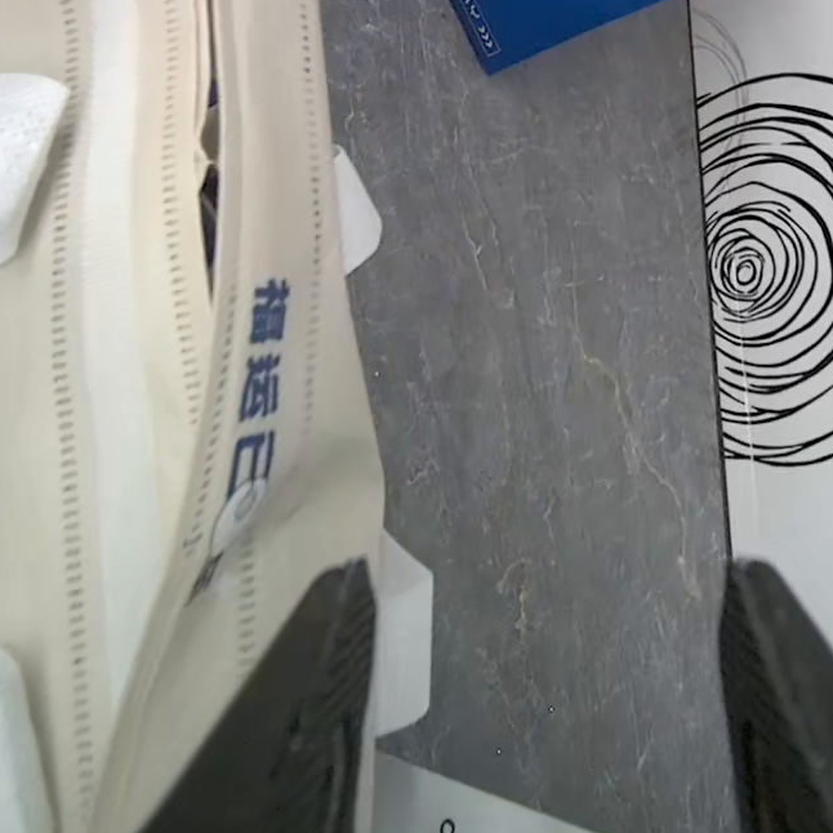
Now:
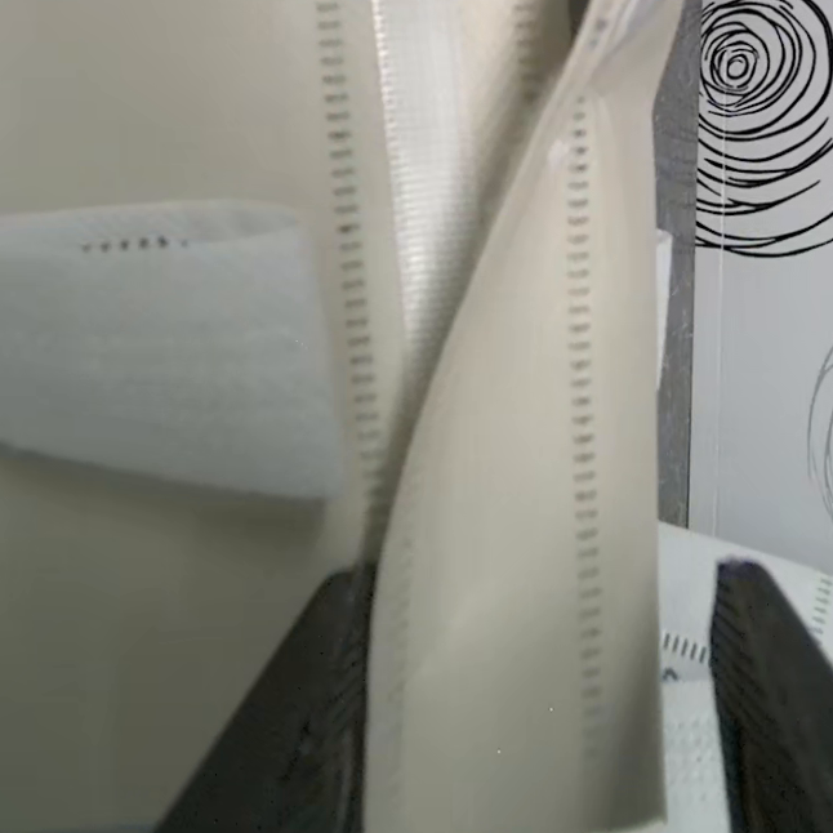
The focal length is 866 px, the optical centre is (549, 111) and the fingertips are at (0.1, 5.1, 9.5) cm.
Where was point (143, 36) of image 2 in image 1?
out of view
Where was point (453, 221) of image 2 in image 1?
[140, 652]
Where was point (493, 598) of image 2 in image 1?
out of view
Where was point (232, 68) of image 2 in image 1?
[24, 548]
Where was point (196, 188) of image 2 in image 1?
out of view
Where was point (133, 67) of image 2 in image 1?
out of view
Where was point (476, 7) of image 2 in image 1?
[168, 485]
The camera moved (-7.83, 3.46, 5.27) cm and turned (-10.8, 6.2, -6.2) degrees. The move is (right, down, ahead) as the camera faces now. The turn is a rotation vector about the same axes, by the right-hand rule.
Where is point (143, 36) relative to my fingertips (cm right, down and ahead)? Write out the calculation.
In image 1: out of view, so can't triangulate
Depth by eye ≈ 9.6 cm
Right of the camera = (x - centre x) · depth / focal length = (143 - 549) · 9.6 / 866 = -4.5 cm
Down from the camera = (y - centre y) · depth / focal length = (36 - 111) · 9.6 / 866 = -0.8 cm
Offset = (right, down, depth) - fingertips = (-4.5, -0.8, 9.6) - (0.1, 5.1, 9.5) = (-4.6, -5.9, 0.1) cm
Is that point where the fingertips would close? no
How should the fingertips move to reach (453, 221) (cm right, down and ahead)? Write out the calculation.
In image 1: (140, 652)
Lens distortion: small
Without the rotation = (140, 652) rotated by (10.8, -6.2, 6.2) degrees = (15, 422)
Disparity in x = 15 - 453 = -438 px
Pixels from centre = 15 - 549 = -534 px
Depth = (focal length · move right - pixels from centre · move ahead) / disparity = (866 · (-7.83) - (-534) · 5.27) / (-438) = (-6780.78 - (-2814.18)) / (-438) = -3966.6 / (-438) = 9.1 cm
Right of the camera = (x - centre x) · depth / focal length = (453 - 549) · 9.1 / 866 = -1.0 cm
Down from the camera = (y - centre y) · depth / focal length = (221 - 111) · 9.1 / 866 = 1.2 cm
Offset = (right, down, depth) - fingertips = (-1.0, 1.2, 9.1) - (0.1, 5.1, 9.5) = (-1.1, -3.9, -0.4) cm
Is that point where the fingertips would close? no
